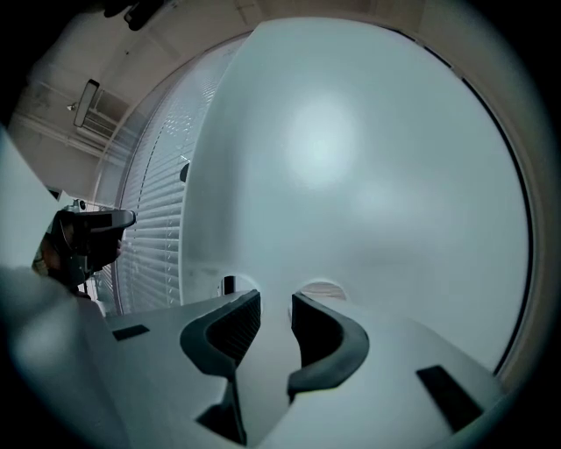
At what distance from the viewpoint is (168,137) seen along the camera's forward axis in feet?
0.781

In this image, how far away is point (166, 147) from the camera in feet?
0.765

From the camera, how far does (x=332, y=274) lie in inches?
6.47
